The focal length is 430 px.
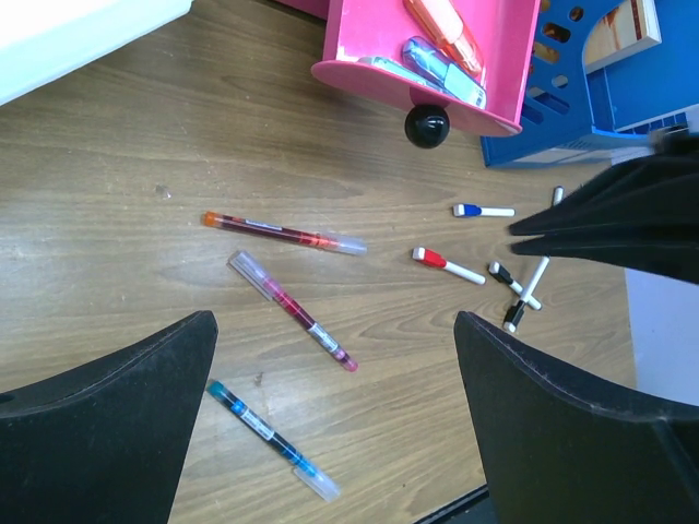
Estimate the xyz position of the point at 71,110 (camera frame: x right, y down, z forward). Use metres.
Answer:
(-0.177, -0.099, 0.266)

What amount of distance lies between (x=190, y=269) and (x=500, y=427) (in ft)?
0.822

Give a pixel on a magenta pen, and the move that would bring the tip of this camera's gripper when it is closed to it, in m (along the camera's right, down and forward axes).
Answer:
(293,311), offset (-0.040, 0.016, 0.190)

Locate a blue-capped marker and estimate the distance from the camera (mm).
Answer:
(484, 210), 495 mm

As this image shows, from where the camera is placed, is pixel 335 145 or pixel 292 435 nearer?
pixel 292 435

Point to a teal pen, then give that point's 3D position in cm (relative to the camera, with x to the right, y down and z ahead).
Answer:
[271,439], at (-6.0, 12.8, 31.7)

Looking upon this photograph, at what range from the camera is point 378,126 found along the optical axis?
0.420 metres

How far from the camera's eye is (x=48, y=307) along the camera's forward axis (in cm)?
25.1

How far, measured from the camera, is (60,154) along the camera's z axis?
26.1 centimetres

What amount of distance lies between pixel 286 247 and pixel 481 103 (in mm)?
189

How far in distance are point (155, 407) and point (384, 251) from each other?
320 millimetres

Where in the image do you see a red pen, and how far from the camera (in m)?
[283, 231], 0.338 m

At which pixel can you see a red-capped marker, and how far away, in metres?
(448, 265), 0.448 metres

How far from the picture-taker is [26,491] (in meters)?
0.065

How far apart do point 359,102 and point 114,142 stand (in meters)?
0.222

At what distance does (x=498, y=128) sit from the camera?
320 mm

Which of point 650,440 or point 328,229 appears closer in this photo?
point 650,440

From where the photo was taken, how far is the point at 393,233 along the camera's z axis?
16.51 inches

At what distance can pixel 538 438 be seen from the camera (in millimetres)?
84

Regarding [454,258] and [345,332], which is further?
[454,258]

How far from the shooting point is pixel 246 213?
0.330 m

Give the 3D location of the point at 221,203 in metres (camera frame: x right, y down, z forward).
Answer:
(-0.098, -0.048, 0.319)
